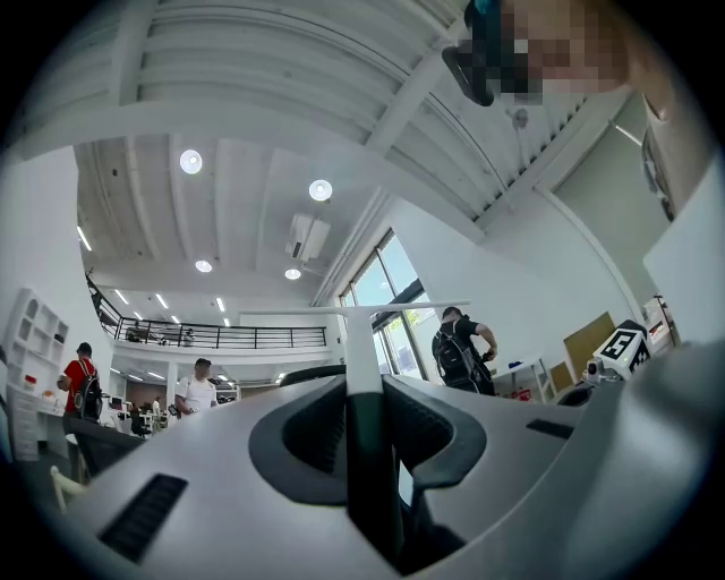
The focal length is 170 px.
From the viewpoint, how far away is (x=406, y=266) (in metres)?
3.826

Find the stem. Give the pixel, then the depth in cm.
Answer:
[360,431], 7.2 cm

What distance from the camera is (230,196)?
3.612 meters

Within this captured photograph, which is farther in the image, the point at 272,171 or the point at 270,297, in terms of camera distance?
the point at 270,297

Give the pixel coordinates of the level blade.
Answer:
(373, 308)

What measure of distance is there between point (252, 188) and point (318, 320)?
4.954 metres

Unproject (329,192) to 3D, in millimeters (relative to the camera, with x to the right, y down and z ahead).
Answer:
(-711, -2227, 3450)

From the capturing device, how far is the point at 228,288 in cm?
516.7

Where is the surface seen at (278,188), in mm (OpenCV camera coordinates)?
(-2118, -2649, 3733)

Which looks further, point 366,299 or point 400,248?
point 366,299

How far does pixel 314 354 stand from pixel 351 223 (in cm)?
450.5

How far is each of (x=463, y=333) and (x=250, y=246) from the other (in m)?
6.220

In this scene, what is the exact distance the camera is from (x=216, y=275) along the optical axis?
5.036 metres

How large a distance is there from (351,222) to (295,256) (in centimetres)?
196.8

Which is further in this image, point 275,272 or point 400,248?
point 275,272

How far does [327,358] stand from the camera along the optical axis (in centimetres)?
582.4

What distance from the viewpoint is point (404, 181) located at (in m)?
1.234

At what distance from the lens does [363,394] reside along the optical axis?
0.291ft

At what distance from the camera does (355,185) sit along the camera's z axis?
403.9cm
